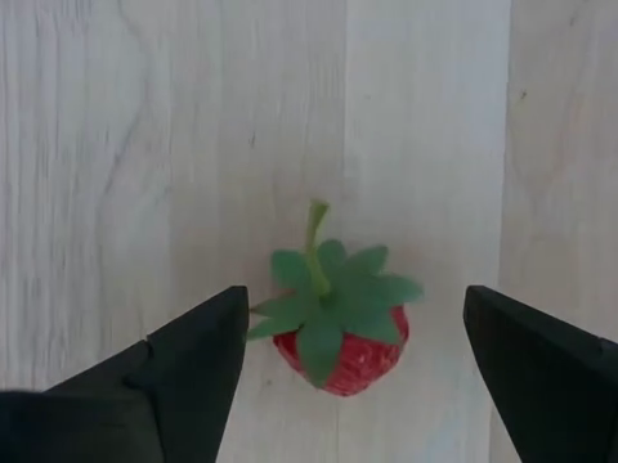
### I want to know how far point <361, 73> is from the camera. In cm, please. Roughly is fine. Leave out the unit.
12

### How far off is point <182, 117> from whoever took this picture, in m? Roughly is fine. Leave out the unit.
0.11

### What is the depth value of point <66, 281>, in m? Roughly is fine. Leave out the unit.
0.12

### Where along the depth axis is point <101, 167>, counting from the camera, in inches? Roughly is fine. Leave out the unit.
5

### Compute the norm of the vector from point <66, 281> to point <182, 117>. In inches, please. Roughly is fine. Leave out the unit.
2

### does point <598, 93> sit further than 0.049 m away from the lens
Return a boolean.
true

